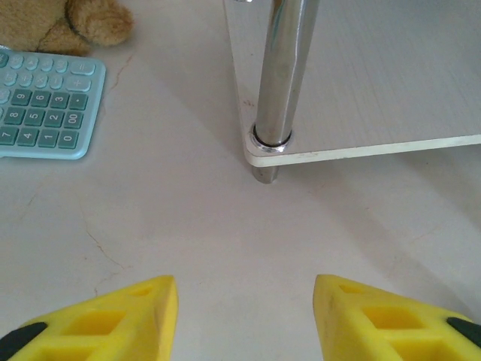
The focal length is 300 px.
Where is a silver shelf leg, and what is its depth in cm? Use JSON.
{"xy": [293, 16], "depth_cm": 13.5}
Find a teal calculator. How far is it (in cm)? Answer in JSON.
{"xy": [50, 92], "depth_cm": 28.7}
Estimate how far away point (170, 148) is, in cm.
28.1
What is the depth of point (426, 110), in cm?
22.2
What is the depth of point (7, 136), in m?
0.262
